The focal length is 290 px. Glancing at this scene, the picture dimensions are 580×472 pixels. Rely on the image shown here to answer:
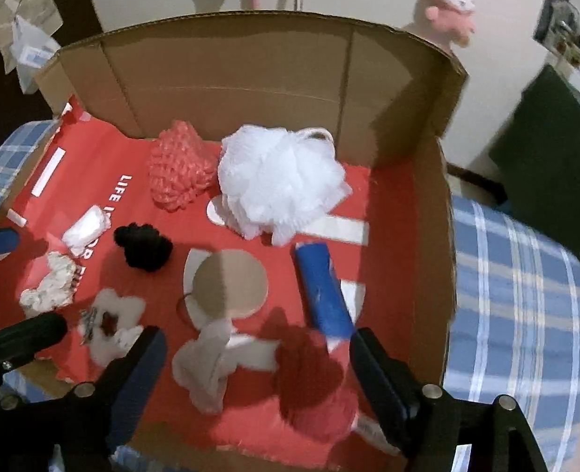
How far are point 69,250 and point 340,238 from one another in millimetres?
253

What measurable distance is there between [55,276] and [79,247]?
0.040 m

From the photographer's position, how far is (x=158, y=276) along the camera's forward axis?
21.0cm

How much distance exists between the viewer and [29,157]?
0.627 ft

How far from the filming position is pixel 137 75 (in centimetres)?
21.2

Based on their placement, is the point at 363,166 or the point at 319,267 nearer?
the point at 319,267

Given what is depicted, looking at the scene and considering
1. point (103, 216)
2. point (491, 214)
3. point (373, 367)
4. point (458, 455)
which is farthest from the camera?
point (491, 214)

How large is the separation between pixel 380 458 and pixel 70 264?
268 millimetres

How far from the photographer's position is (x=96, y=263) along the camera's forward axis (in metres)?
0.213

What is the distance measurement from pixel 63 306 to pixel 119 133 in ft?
0.664

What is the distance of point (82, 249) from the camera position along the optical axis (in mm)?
212

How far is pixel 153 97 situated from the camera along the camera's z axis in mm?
236

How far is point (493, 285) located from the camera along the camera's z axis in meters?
0.217

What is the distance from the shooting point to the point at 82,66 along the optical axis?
196 millimetres

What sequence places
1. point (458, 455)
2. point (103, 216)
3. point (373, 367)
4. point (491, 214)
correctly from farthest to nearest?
1. point (491, 214)
2. point (103, 216)
3. point (458, 455)
4. point (373, 367)

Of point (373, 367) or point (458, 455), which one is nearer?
point (373, 367)

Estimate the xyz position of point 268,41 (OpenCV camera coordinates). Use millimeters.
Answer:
(-11, -143, 177)

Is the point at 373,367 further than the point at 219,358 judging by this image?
No

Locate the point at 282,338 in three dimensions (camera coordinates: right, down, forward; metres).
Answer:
(-0.004, 0.071, 0.192)

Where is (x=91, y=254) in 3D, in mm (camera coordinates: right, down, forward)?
(-179, 14, 218)

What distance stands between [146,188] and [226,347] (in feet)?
0.558

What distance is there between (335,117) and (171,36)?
0.151m

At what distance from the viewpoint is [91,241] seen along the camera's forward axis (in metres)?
0.218
